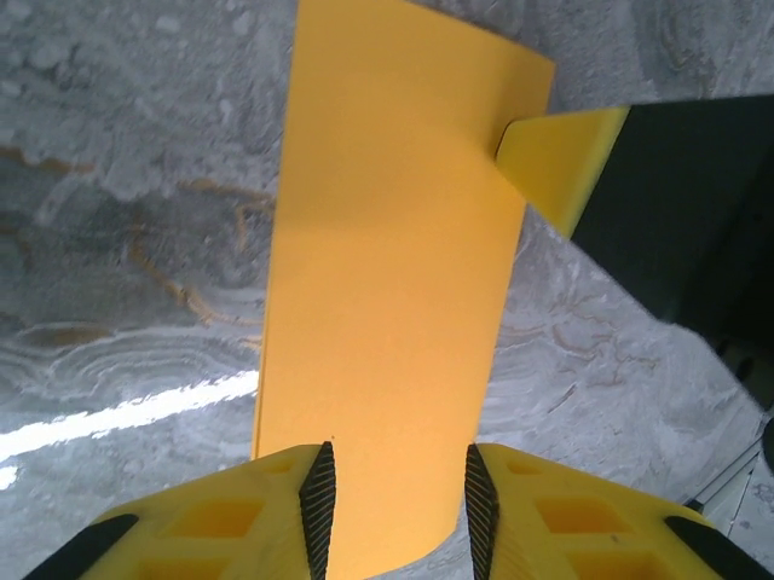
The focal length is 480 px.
Q: How far forward along the gripper's pointing direction does the orange paper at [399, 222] sit relative to the gripper's fingertips? Measure in cm. Tell me briefly.
A: Estimated 7.1 centimetres.
Q: Please state the horizontal and vertical adjustment that aligns the gripper's axis with the orange paper. Measure in cm. Answer in a sentence.
A: It needs 0.0 centimetres left and 2.8 centimetres up.
